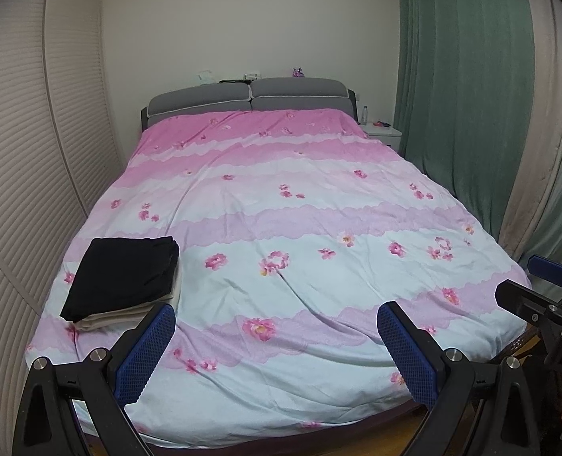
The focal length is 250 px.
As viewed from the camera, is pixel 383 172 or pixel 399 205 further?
pixel 383 172

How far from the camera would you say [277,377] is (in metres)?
0.416

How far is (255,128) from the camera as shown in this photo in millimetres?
1459

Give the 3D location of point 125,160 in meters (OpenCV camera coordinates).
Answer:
(-1.593, -0.707, 2.090)

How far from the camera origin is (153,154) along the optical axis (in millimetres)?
1269

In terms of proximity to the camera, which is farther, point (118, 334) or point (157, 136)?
point (157, 136)

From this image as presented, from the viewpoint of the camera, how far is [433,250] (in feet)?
2.288

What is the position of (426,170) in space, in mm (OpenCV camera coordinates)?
(1302, -522, 1867)

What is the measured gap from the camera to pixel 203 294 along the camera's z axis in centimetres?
58.6

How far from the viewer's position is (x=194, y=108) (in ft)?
5.662

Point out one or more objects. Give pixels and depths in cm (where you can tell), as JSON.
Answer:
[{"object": "bed", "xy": [299, 210], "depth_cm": 81.7}, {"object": "slatted wardrobe", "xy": [12, 162]}]

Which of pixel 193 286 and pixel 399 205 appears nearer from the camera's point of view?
pixel 193 286

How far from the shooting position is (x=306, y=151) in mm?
1215

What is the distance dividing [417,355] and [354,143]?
141.5cm

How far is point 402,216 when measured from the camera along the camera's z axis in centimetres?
82.0

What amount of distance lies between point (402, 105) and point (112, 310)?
2711 millimetres

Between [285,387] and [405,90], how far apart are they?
255.0cm

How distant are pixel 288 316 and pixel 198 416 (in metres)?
0.303
